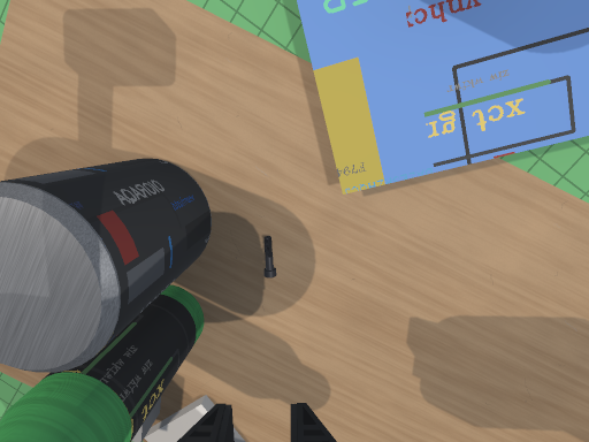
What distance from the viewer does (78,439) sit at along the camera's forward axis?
13.9 cm

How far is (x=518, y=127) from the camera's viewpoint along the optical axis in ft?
0.601

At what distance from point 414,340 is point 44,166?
26.1 centimetres

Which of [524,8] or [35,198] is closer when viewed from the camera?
[35,198]

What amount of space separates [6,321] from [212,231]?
0.385 ft

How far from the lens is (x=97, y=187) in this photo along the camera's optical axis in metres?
0.148

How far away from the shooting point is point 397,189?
8.55 inches

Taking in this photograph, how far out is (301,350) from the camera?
0.820ft

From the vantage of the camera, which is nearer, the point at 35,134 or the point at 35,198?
the point at 35,198

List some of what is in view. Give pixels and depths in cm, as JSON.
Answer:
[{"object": "bolt", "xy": [268, 257], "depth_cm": 23.0}, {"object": "bottle", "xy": [111, 380], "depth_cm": 16.2}, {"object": "can", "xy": [91, 256], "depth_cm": 12.6}]

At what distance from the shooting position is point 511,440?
24.9 cm

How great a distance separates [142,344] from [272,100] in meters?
0.148

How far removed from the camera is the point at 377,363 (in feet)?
0.807

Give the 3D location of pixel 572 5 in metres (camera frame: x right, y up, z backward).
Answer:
(0.126, 0.097, -0.169)

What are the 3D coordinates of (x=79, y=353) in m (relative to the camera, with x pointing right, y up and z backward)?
(-0.078, -0.048, -0.135)

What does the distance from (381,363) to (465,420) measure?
70mm

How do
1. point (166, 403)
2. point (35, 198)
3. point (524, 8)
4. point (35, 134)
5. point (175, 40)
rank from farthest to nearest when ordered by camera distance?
point (166, 403) → point (35, 134) → point (175, 40) → point (524, 8) → point (35, 198)

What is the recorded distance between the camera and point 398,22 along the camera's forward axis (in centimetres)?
17.8
